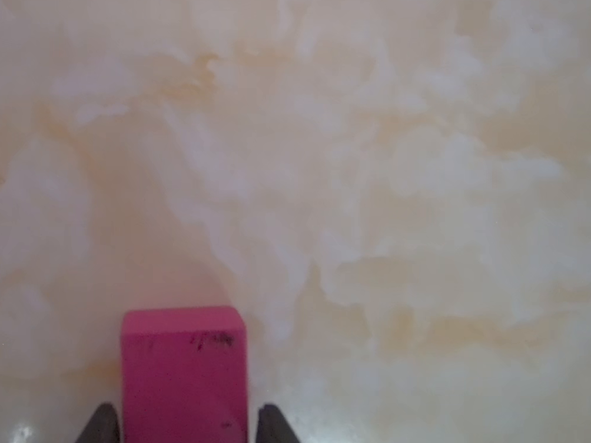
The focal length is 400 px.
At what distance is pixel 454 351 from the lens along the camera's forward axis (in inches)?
4.81

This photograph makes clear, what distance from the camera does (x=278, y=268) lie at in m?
0.10

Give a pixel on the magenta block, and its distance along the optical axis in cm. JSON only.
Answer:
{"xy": [186, 431], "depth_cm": 8.1}

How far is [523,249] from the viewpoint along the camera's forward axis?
125mm

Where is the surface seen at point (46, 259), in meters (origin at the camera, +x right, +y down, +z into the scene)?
(-0.059, 0.009, 0.084)

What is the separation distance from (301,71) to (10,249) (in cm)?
8.2

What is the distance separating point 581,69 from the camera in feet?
0.41

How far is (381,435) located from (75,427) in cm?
8.0

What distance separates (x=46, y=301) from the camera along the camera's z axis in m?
0.09

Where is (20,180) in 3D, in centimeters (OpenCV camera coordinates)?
(-6.4, -0.9, 8.0)

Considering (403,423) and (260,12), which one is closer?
(260,12)

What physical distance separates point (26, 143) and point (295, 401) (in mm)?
91

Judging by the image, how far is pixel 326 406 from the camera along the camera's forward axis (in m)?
0.11

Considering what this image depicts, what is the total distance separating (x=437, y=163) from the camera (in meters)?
0.12

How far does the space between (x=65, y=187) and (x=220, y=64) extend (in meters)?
0.05

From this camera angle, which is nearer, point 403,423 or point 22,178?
point 22,178

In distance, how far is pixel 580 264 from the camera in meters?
0.13

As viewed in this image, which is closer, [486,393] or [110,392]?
[110,392]
